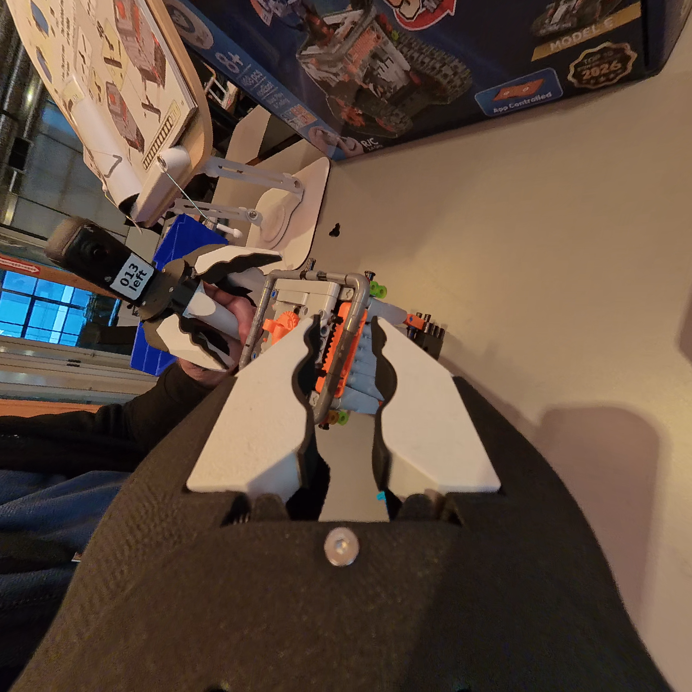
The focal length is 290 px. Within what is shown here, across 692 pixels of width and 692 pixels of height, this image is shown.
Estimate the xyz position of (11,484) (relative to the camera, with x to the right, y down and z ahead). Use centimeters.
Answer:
(-31.1, 12.9, 27.0)

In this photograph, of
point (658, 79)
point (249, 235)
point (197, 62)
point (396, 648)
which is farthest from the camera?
point (197, 62)

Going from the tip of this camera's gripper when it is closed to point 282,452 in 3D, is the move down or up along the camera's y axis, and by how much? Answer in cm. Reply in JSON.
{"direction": "down", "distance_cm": 4.0}

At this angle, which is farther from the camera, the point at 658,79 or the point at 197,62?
the point at 197,62

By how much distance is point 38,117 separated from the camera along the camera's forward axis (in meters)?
4.620

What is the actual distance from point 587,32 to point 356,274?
0.179m

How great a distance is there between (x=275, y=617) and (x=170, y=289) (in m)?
0.307

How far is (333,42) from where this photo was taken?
0.212 m

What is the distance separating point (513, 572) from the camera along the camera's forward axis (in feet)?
0.153

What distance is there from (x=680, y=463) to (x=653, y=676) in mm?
137

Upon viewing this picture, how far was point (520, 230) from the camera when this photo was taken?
0.199 m

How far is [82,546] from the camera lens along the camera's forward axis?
24.4 centimetres

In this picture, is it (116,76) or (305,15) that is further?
(116,76)

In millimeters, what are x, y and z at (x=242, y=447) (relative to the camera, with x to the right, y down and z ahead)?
(-25, 25, 70)

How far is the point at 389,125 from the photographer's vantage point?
0.922 feet

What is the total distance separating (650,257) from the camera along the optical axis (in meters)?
0.150

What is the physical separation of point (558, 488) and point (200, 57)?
424mm

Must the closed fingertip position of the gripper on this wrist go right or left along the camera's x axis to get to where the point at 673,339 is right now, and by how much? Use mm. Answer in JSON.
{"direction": "right", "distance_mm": 155}

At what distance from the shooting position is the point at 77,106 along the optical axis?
13.20 inches

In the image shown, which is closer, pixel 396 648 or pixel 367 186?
pixel 396 648

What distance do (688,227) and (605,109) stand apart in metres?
0.095

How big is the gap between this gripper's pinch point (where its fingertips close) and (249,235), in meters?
0.490

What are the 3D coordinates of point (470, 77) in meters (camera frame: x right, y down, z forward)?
(0.086, -0.187, 0.202)

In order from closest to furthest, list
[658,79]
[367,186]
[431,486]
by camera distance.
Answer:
[431,486] → [658,79] → [367,186]

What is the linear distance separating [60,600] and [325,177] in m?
0.493

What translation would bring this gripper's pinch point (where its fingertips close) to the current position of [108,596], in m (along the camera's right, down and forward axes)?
(-0.039, 0.055, -0.106)

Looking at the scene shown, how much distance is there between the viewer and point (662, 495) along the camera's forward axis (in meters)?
0.130
